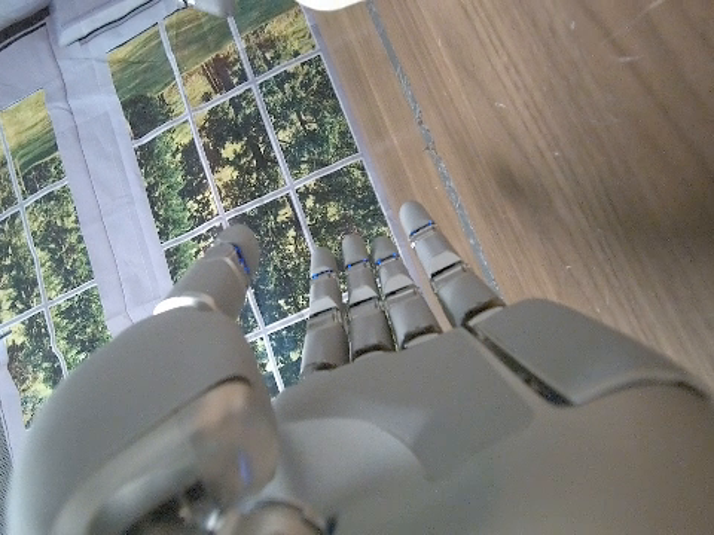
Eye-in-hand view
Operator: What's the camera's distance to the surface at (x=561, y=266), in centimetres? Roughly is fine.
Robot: Depth: 18 centimetres.
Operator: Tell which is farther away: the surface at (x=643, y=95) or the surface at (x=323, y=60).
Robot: My answer is the surface at (x=323, y=60).
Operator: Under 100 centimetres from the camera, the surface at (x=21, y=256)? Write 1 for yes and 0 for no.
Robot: 1
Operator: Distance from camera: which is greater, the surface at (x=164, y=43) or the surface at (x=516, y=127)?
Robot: That's the surface at (x=164, y=43).
